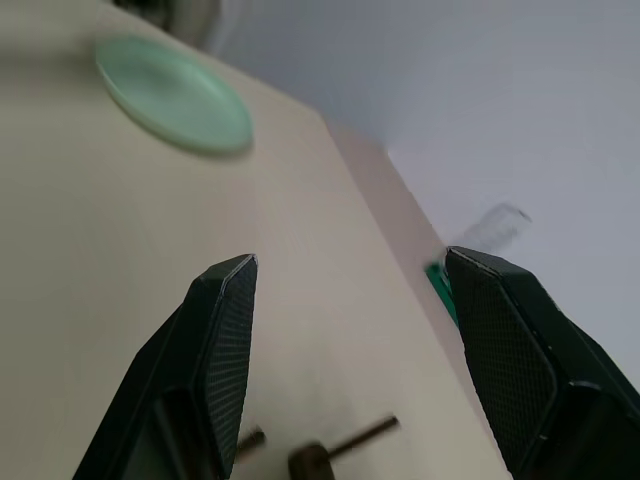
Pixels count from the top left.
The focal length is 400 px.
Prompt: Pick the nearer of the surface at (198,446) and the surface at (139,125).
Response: The surface at (198,446)

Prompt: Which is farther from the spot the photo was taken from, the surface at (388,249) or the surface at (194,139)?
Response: The surface at (388,249)

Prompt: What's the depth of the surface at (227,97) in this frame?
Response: 56.4 centimeters

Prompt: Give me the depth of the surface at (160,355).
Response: 6.4 centimeters

